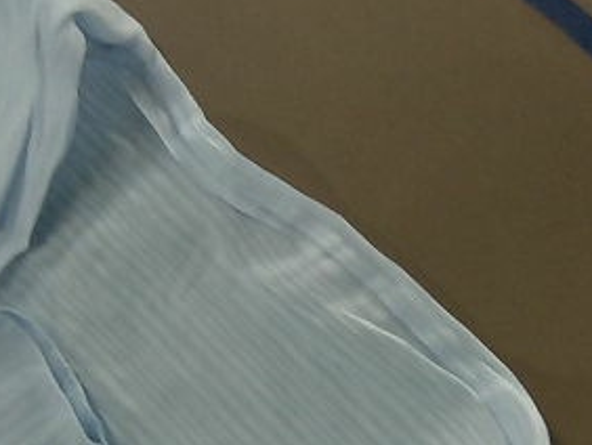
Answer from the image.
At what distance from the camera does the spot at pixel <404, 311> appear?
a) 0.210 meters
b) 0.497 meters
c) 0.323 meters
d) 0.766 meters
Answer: c
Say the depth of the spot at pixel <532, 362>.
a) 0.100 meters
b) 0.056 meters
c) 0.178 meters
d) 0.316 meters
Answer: d
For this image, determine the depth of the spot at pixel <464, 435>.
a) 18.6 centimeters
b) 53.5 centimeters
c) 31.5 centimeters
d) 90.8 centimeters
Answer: c
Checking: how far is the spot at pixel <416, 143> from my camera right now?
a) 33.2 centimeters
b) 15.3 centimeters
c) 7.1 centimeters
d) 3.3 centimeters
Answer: a
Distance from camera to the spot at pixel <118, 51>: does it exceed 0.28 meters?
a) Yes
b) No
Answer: a
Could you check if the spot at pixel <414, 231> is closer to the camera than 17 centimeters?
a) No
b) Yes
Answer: a
